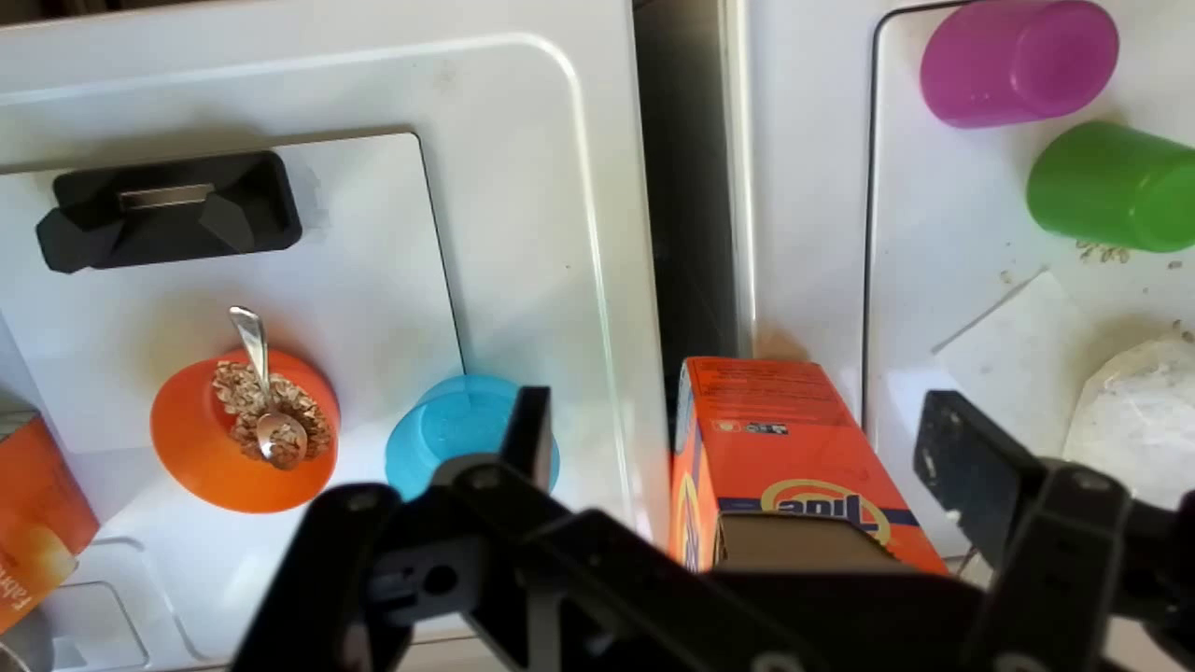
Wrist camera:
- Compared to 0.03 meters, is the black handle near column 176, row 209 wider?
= Yes
